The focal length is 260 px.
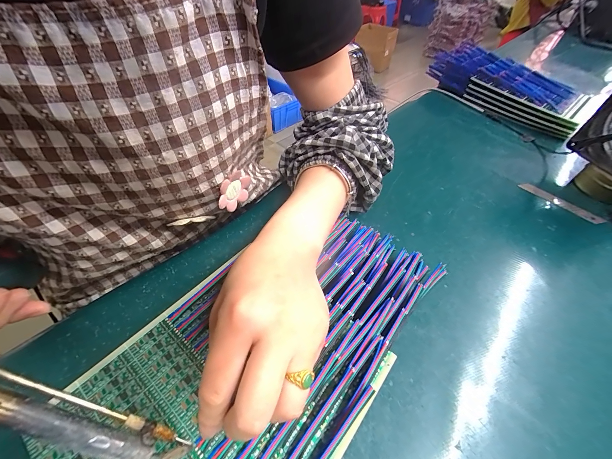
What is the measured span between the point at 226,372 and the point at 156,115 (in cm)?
15.2

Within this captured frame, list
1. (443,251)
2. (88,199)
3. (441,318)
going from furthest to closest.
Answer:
(443,251), (441,318), (88,199)

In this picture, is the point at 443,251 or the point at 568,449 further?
the point at 443,251

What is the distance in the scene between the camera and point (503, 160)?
39.7 cm

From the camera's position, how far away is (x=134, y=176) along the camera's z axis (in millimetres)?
170

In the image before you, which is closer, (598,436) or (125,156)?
(125,156)

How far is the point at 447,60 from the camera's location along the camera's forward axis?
533 millimetres

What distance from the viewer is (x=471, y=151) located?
428 mm

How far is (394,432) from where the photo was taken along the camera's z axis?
18.1cm

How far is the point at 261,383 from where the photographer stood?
0.421 ft

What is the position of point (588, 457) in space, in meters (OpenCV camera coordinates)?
(0.190, 0.153, 0.174)

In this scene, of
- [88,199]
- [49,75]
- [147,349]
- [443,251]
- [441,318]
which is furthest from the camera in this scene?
[443,251]

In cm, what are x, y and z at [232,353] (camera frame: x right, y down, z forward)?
(-3.8, 6.4, 13.4)

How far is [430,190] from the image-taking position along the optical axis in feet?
1.160

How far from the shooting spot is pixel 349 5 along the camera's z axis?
0.687ft

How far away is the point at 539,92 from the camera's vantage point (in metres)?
0.482

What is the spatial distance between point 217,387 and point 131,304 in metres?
0.145

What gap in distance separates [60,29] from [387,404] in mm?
299

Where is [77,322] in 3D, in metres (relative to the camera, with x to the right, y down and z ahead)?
(-0.192, 0.078, 0.218)

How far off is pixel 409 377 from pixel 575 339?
162 millimetres

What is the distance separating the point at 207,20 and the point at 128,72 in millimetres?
55

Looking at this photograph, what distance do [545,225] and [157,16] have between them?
427mm
